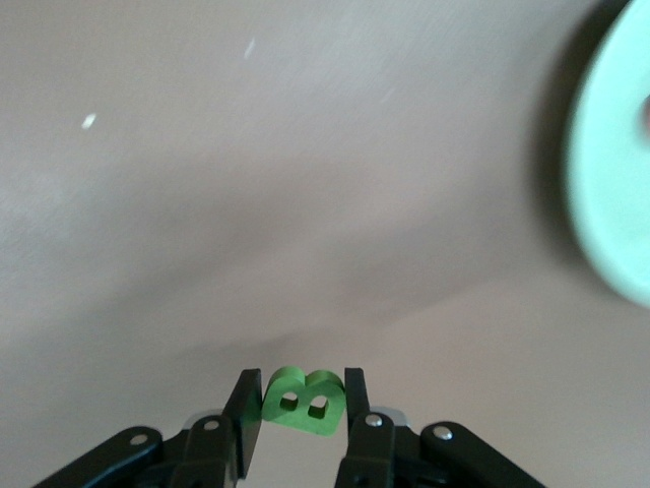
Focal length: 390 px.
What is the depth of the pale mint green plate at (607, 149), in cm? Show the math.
True size ≈ 12.4 cm
Edges: (607, 36), (607, 282)
Apparent size = 282 - 36 = 246 px
Depth = focal length × true size / apparent size = 390 × 12.4 / 246 = 19.7 cm
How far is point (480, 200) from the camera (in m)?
0.215
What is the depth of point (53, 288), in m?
0.198
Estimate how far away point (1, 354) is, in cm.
20.3
